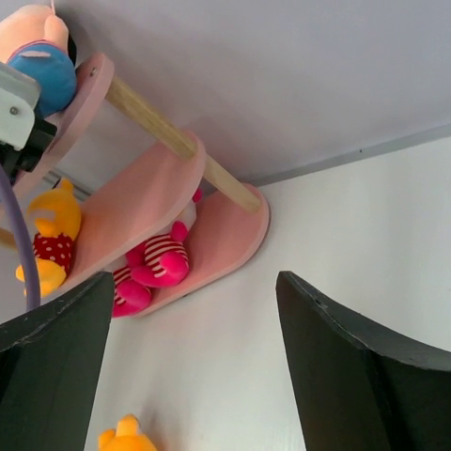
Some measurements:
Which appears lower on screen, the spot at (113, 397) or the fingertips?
The spot at (113, 397).

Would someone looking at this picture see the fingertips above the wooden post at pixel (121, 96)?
No.

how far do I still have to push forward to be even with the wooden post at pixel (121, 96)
Approximately 32.2 centimetres.

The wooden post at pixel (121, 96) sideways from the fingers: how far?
9.3 centimetres to the left.

